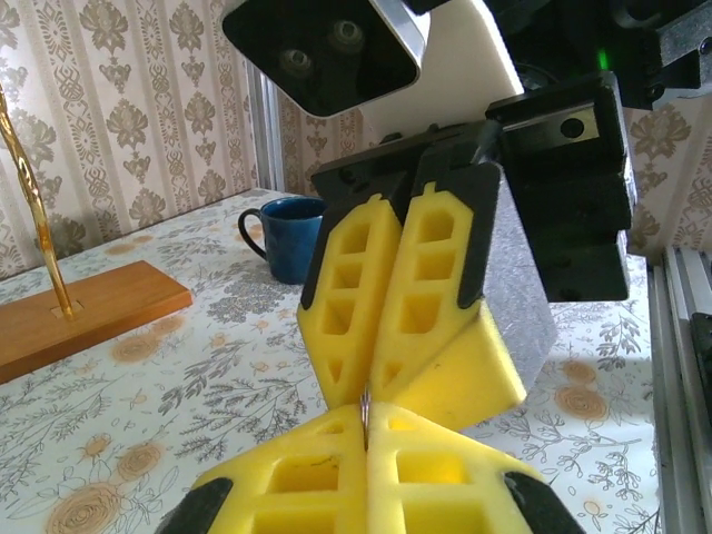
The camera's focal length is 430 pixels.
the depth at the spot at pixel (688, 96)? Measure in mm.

184 millimeters

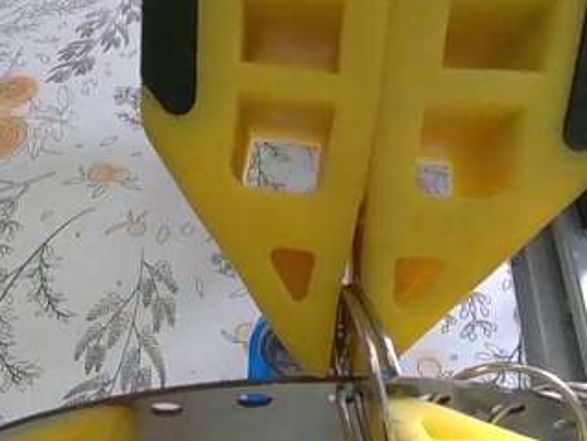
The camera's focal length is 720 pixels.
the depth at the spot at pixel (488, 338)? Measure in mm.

291 millimeters

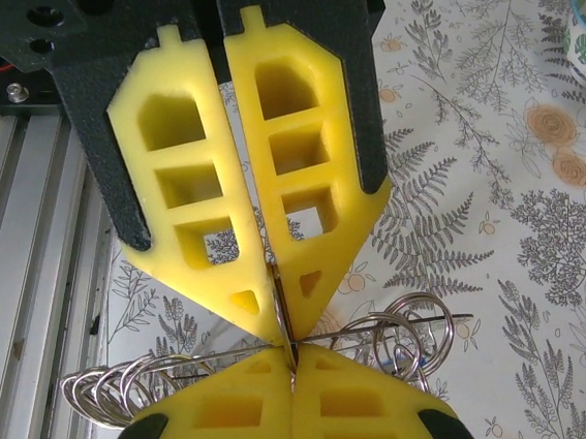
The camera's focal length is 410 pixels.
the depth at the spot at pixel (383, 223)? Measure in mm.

263 millimeters

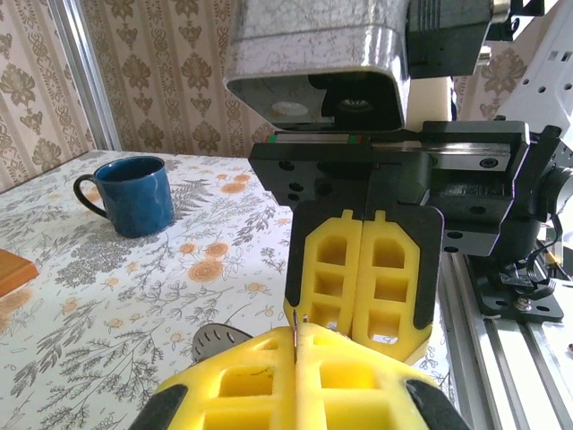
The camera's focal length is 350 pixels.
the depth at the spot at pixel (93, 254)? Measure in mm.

439 millimeters

